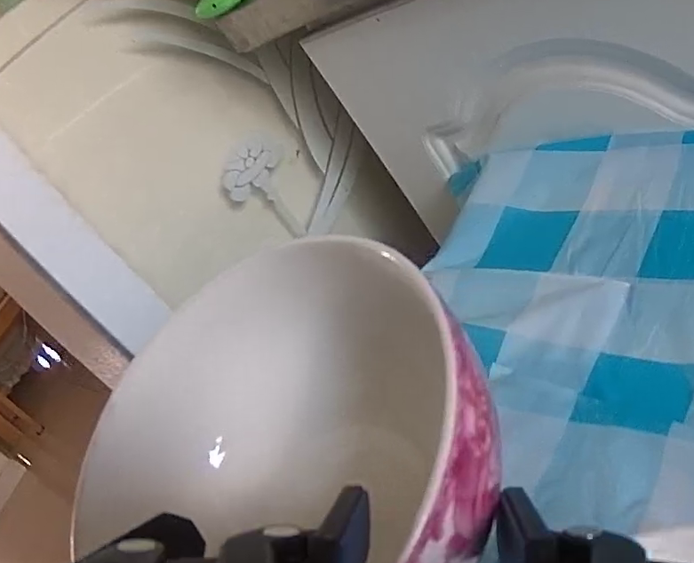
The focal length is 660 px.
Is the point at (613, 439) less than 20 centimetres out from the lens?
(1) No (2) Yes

1

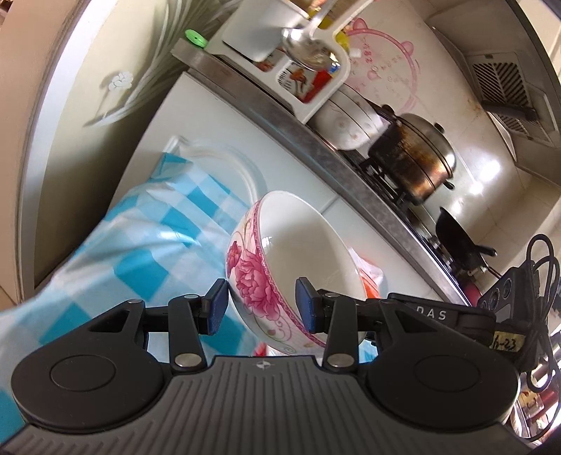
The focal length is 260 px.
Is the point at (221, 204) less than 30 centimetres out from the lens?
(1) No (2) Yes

1

